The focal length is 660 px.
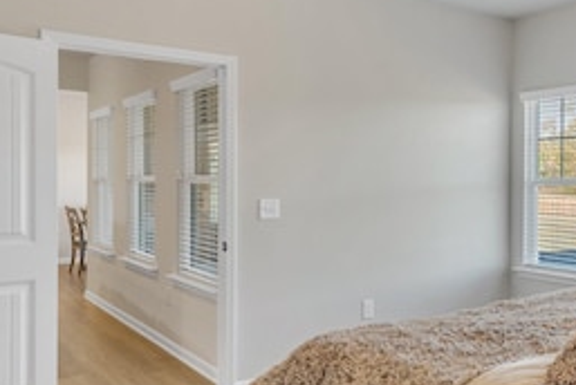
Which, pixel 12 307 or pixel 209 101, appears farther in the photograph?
pixel 209 101

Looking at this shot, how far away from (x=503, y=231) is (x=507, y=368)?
352cm

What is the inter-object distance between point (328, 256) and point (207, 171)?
3.85 ft

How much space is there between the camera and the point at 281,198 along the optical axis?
13.8 ft

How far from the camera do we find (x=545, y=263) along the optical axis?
4.81m

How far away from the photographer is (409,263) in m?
4.63

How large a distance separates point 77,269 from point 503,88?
6474mm

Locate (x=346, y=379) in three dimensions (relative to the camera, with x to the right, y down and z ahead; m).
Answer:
(0.19, 0.57, 2.00)

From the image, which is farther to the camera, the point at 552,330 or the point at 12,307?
the point at 12,307

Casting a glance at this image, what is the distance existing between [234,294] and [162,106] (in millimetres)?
2134

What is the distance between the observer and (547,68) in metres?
4.69

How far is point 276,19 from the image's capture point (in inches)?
163

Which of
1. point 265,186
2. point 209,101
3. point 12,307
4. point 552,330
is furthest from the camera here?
point 209,101

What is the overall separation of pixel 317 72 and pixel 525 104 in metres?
1.78

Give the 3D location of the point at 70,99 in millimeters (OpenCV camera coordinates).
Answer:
(-2946, -1323, 10277)

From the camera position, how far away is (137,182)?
622 centimetres

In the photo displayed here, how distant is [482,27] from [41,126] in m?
3.16

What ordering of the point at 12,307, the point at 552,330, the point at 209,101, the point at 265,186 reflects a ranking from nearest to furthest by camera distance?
the point at 552,330 < the point at 12,307 < the point at 265,186 < the point at 209,101

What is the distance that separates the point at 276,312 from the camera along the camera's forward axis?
420 cm

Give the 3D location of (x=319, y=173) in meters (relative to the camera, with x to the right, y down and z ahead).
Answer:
(0.23, -0.12, 4.31)

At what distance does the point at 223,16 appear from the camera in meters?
4.00

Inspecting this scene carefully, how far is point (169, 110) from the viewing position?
552 centimetres

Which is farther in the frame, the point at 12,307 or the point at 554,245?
the point at 554,245
